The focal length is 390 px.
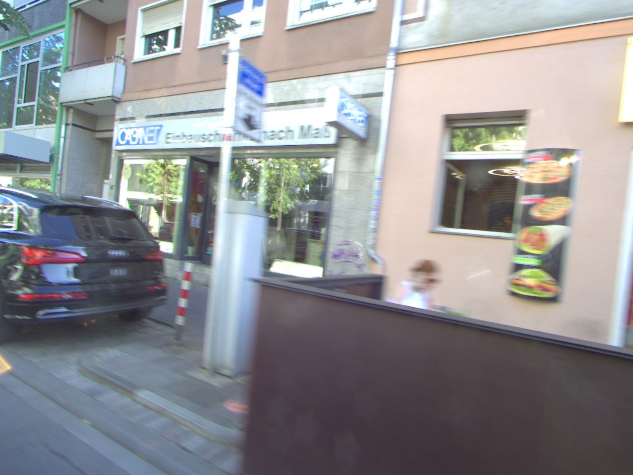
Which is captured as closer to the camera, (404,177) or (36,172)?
(404,177)

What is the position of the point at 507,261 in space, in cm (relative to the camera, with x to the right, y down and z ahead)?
(272, 32, 551)

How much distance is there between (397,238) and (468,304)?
1.45 meters

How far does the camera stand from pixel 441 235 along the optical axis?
5982 millimetres

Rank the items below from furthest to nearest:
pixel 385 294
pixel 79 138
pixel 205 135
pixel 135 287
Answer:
1. pixel 79 138
2. pixel 205 135
3. pixel 135 287
4. pixel 385 294

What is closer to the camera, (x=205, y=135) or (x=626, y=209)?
(x=626, y=209)

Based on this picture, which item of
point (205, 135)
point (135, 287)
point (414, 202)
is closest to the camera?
point (135, 287)

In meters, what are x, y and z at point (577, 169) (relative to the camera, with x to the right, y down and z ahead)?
(3.40, -0.85, 5.10)

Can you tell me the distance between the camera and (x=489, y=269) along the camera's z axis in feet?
18.5

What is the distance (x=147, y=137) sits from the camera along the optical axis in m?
9.59

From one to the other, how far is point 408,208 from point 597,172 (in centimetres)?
250

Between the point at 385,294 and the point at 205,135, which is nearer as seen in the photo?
the point at 385,294

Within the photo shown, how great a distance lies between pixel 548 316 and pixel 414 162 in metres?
2.88

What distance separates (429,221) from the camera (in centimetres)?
611

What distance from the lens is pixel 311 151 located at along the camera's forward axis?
7278mm

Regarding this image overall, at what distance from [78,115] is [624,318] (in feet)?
45.5

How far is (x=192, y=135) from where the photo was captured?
870 centimetres

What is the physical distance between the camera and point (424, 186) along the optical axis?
6.15 metres

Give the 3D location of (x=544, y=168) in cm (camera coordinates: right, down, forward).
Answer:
(304, -88, 522)

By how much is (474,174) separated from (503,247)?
5655 millimetres

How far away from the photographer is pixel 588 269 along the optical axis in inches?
197

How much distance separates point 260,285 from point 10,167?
14.6 m

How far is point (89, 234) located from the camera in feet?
14.5
